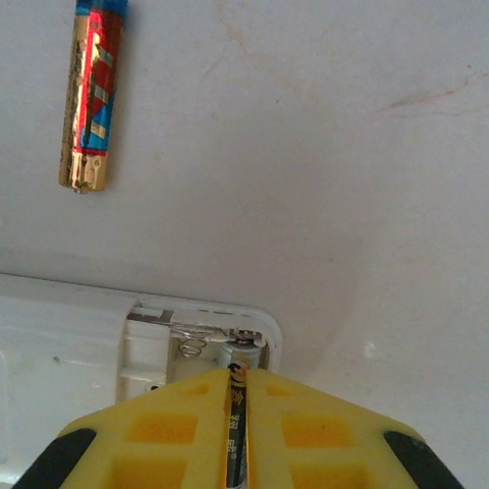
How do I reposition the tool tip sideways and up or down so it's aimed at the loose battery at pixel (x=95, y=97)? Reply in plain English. 31 millimetres left and 62 millimetres up, roughly.
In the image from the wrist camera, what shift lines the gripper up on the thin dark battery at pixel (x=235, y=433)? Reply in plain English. Slide 1 millimetre left and 9 millimetres down.
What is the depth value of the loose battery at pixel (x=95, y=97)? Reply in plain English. Approximately 86 millimetres.
